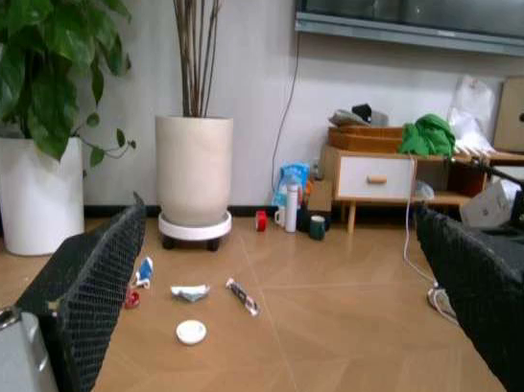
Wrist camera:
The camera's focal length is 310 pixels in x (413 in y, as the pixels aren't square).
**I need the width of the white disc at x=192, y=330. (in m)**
About 0.096 m.

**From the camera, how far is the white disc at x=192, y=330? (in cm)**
About 101.2 cm.

